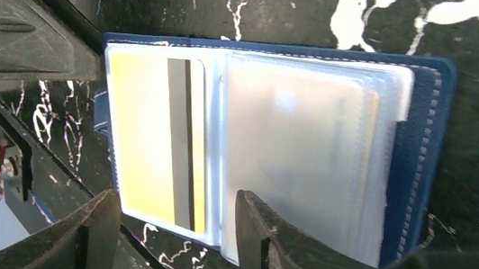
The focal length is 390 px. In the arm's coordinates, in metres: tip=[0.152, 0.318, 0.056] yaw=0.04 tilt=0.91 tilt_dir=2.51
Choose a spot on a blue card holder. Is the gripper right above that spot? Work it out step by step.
Blue card holder: at (419, 132)
Where the gripper would land: (227, 174)
Error right in the picture ~ 0.068 m
Error up in the picture ~ 0.031 m
Picture right, in the arm's axes = (cos(yaw), sin(yaw)) = (cos(0.04), sin(0.04)) = (0.999, 0.040)
Picture up, in the arm's axes = (-sin(yaw), cos(yaw)) = (-0.040, 0.999)
Move = error right * picture right + error up * picture up = 0.068 * (0.999, 0.040) + 0.031 * (-0.040, 0.999) = (0.067, 0.034) m
New position = tip + move = (0.152, 0.318) + (0.067, 0.034) = (0.219, 0.352) m
Length of the move = sqrt(0.067**2 + 0.034**2) = 0.075 m
Lined up (within 0.02 m)? 0.075 >= 0.02, so no
